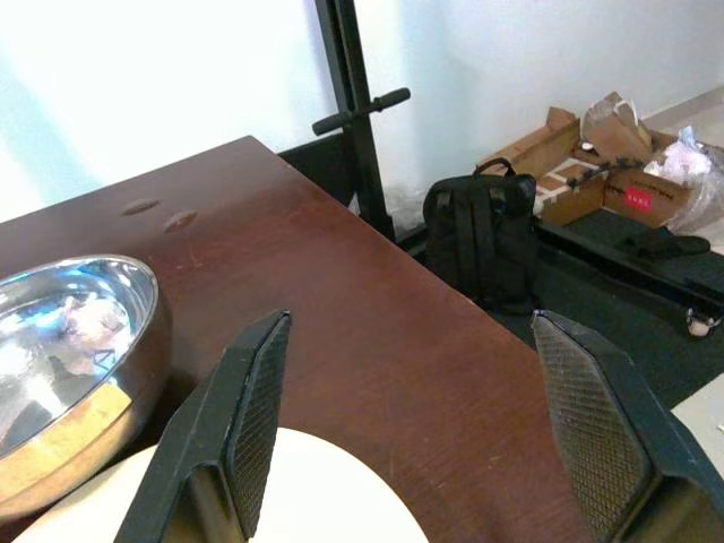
Please tell me the depth of the plate near [295, 493] as seen from the camera. No need to be exact.
around 8 inches
is the spot at pixel [28, 458] behind the spot at pixel [236, 423] depth-wise
Yes or no?
yes
what's the real distance the spot at pixel [147, 386] to the plate near [295, 493]
No need to be exact.
around 3 inches
Where along the depth axis is the spot at pixel [105, 490], counting from the camera? No need to be exact.
around 8 inches
Tell me which of the spot at pixel [353, 513] and the spot at pixel [147, 386] is more distant from the lens.
the spot at pixel [147, 386]
Give me the range from the camera to the spot at pixel [347, 458]. No need to be exact.
around 8 inches
How far would I have to move to get from the spot at pixel [660, 490] to the spot at pixel [353, 513] in a straight line? No need to be exact.
around 6 inches
How much is the distance from the spot at pixel [105, 490] to the spot at pixel [347, 458]? No need to be exact.
around 4 inches
